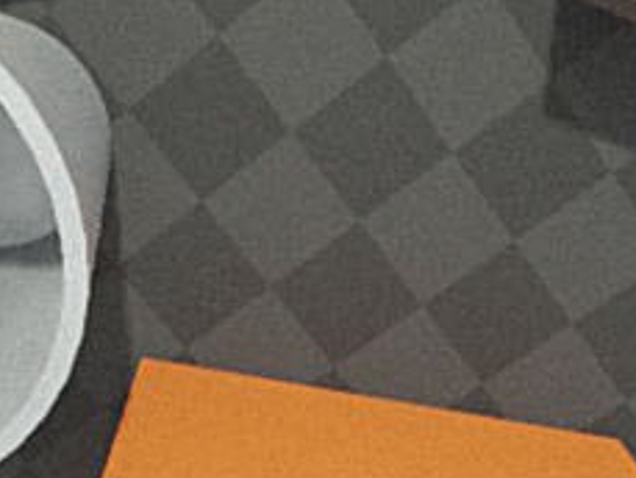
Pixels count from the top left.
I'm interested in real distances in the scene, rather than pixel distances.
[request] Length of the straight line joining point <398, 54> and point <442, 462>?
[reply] 8.9cm
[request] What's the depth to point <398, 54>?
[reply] 21.2cm
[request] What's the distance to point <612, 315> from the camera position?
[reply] 23.0cm
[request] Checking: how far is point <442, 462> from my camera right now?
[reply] 20.5cm
